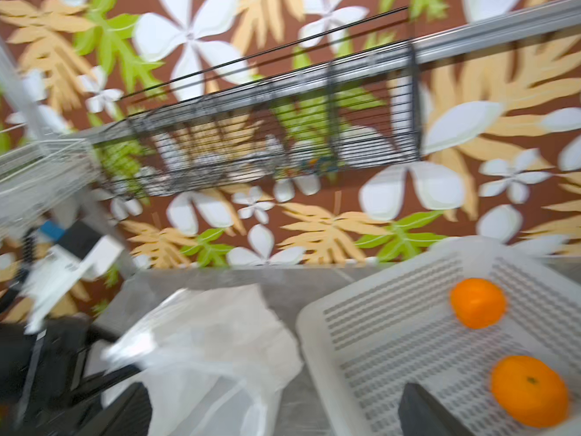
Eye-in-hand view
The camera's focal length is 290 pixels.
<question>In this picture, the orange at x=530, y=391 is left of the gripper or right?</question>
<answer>right</answer>
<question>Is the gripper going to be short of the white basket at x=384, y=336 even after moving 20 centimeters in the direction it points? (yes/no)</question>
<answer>Yes.</answer>
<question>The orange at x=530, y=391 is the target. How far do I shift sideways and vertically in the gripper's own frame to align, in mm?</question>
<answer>303 to the right; 226 down</answer>
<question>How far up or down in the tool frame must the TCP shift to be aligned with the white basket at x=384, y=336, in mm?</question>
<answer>266 down</answer>
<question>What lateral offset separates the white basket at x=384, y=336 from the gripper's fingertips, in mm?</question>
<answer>177 to the right</answer>
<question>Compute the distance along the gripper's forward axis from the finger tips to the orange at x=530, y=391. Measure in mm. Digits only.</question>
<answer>173</answer>
